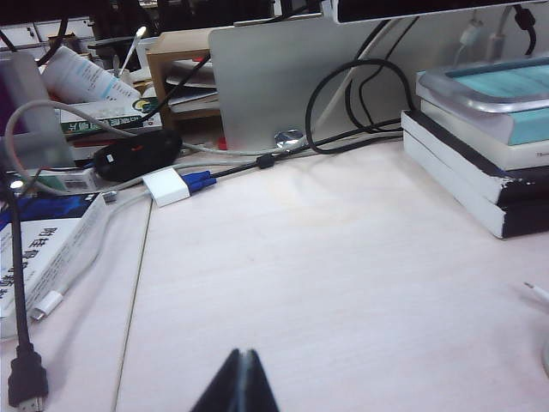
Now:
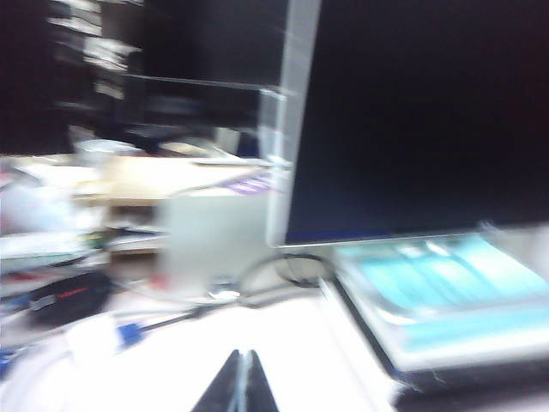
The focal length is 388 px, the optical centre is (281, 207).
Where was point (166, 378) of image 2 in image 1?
[239, 210]
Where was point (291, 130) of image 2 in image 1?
out of view
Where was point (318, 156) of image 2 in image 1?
out of view
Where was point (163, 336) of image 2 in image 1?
[232, 182]
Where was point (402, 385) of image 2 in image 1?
[508, 180]
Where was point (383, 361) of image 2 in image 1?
[482, 164]
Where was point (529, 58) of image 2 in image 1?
out of view
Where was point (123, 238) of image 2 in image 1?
[179, 98]
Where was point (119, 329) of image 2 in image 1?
[188, 176]
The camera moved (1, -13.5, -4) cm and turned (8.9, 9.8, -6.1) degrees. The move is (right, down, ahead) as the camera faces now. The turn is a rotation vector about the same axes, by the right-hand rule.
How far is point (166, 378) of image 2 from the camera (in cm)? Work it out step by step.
Same point in image 1: (239, 210)
Lens distortion: small
Corrected for the turn = (239, 210) rotated by (-8.9, -9.8, 6.1) degrees = (166, 264)
Parallax in y = 264 - 378 = -114 px
Pixels from centre = 264 - 207 = 57 px
Depth = (focal length · move down - pixels from centre · move ahead) / parallax = (388 · (-13.5) - 57 · (-4)) / (-114) = (-5238 - (-228)) / (-114) = -5010 / (-114) = 43.9 cm
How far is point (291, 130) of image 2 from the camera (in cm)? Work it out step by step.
Same point in image 1: out of view, so can't triangulate
Estimated depth ≈ 35.0 cm
